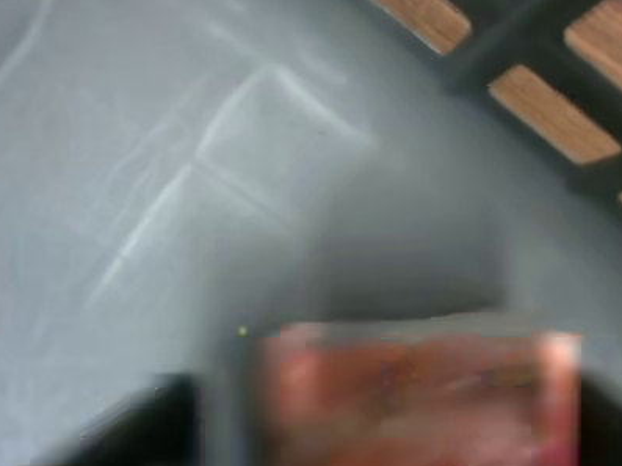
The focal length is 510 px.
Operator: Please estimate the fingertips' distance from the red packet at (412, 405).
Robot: About 2.4 cm.
